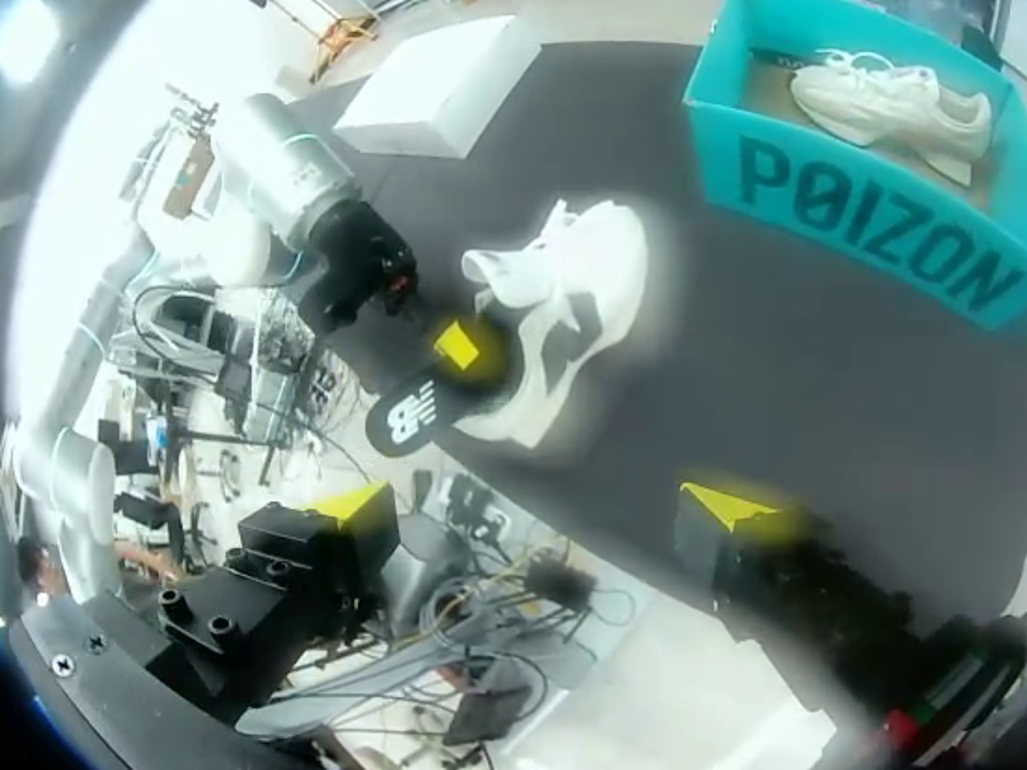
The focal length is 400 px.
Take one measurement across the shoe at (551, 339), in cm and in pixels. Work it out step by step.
Physical size ~ 24.3 cm
Edges: (547, 432), (558, 201)
Size in the image = sqrt((558 - 547)**2 + (432 - 201)**2) = 231 px
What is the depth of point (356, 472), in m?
1.600
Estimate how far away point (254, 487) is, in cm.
202.7
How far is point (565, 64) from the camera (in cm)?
55.5
